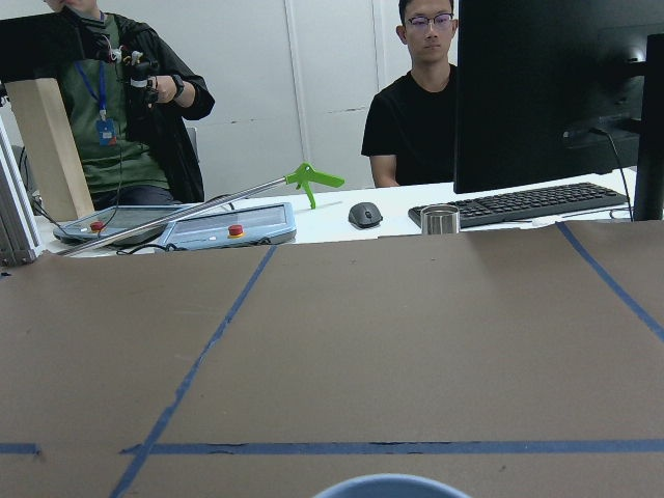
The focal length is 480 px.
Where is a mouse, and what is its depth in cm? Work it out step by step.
Pixel: (365, 215)
Edge pixels: (351, 222), (378, 208)
Size in pixels = √((378 − 351)² + (222 − 208)²) = 30 px
True size ≈ 6.7 cm
Depth = focal length × true size / size in pixels = 480 × 6.7 / 30 = 107.2 cm
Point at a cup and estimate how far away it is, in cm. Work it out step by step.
Pixel: (439, 218)
Edge pixels: (420, 219), (459, 219)
Size in pixels = 459 − 420 = 39 px
True size ≈ 5.5 cm
Depth = focal length × true size / size in pixels = 480 × 5.5 / 39 = 67.7 cm
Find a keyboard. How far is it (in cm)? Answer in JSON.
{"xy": [556, 199], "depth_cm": 102.6}
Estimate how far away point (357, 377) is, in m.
0.39
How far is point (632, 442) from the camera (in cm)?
29.7
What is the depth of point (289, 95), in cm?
247.1
